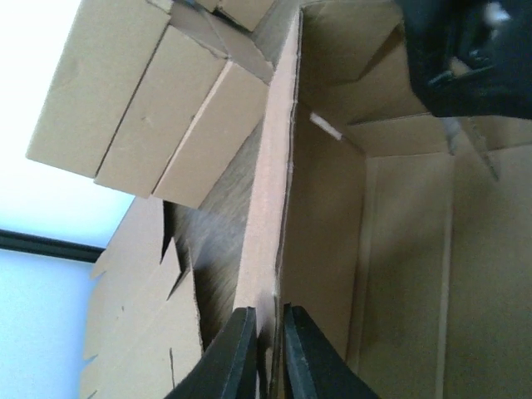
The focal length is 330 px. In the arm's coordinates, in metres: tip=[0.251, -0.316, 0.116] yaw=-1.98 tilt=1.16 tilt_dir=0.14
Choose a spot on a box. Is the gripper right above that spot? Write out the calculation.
Box: pixel (137, 111)
Spot straight below the gripper: (441, 335)
Offset right in the picture ≈ -0.186 m
Offset up in the picture ≈ 0.206 m
Picture right, in the arm's axes = (cos(yaw), sin(yaw)) = (cos(-1.98), sin(-1.98)) = (-0.398, -0.917)
Picture up, in the arm's axes = (-sin(yaw), cos(yaw)) = (0.917, -0.398)
Move = offset right × picture right + offset up × picture up = -0.186 × (-0.398, -0.917) + 0.206 × (0.917, -0.398) = (0.263, 0.089) m
New position = tip + move = (0.251, -0.316) + (0.263, 0.089) = (0.514, -0.227) m
Length of the move = √(0.263² + 0.089²) = 0.278 m
Lined up (within 0.02 m)? 0.278 ≥ 0.02, so no
